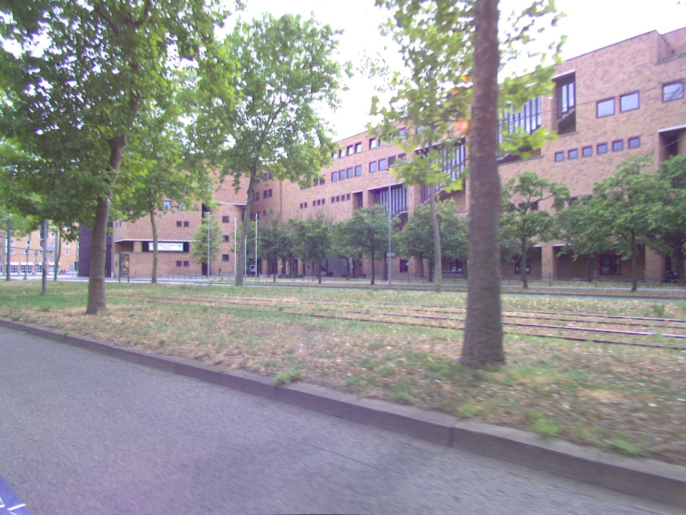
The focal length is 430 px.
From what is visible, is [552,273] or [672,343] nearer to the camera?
[672,343]

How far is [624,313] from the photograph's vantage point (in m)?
11.9

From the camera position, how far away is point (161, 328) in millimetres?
9170

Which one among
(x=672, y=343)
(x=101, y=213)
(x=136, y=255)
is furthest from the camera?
(x=136, y=255)

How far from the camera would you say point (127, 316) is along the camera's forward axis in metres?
11.3

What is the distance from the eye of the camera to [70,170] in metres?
11.5

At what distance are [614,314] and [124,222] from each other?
14158 mm

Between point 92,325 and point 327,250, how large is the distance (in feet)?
93.9

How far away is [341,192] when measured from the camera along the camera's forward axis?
6559 centimetres

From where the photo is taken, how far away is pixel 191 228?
237 ft

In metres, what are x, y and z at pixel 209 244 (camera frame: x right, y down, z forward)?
(-19.73, -1.86, 62.34)

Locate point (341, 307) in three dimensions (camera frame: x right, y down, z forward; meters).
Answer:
(-0.05, 1.67, 14.71)

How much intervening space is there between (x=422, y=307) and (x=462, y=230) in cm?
1728

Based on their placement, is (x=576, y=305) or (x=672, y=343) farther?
(x=576, y=305)

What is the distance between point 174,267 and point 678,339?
71840 millimetres

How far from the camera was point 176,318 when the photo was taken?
35.3ft

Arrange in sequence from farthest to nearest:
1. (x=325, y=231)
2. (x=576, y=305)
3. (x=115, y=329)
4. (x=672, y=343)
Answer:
(x=325, y=231) → (x=576, y=305) → (x=115, y=329) → (x=672, y=343)

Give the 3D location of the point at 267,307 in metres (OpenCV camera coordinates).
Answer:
(-2.81, 1.78, 15.74)

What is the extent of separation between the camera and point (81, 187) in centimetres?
972

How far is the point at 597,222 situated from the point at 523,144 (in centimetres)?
2375

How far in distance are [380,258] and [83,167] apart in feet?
108

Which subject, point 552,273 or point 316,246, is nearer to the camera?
point 316,246

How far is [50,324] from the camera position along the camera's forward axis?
1013 centimetres
